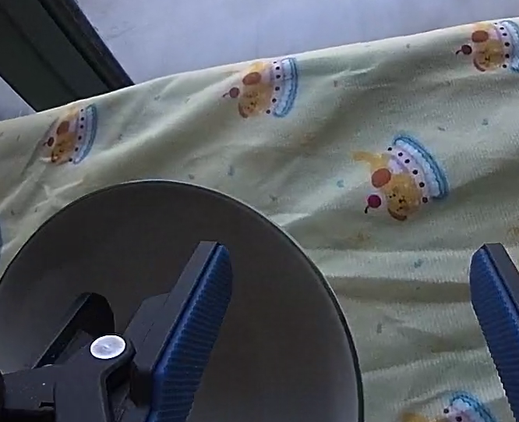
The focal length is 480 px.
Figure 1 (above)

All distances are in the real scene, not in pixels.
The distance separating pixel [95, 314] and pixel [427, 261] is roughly 12.5 centimetres.
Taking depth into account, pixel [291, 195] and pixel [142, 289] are 8.3 centimetres apart.
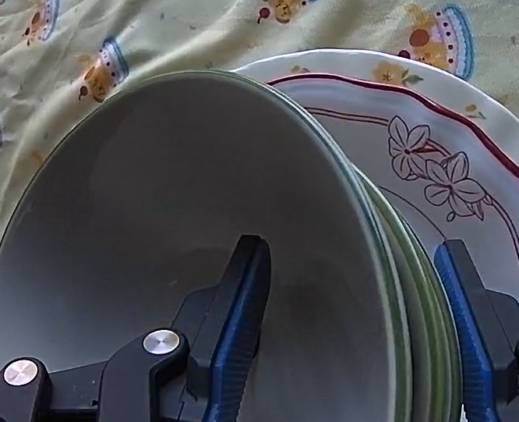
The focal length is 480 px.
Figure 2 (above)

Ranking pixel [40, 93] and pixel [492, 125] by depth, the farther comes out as pixel [40, 93].
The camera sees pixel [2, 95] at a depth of 29.7 centimetres.
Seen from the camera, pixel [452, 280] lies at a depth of 10.1 centimetres.
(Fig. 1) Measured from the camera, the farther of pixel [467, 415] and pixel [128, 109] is pixel [128, 109].
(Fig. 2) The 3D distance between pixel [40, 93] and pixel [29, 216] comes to 18.1 centimetres.
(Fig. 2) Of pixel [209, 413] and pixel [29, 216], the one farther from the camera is pixel [29, 216].
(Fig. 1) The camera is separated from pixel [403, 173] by 19.6 centimetres.
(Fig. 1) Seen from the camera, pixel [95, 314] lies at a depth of 15.2 centimetres.
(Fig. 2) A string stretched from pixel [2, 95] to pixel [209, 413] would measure 30.0 centimetres.
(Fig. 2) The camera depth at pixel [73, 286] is 14.2 centimetres.
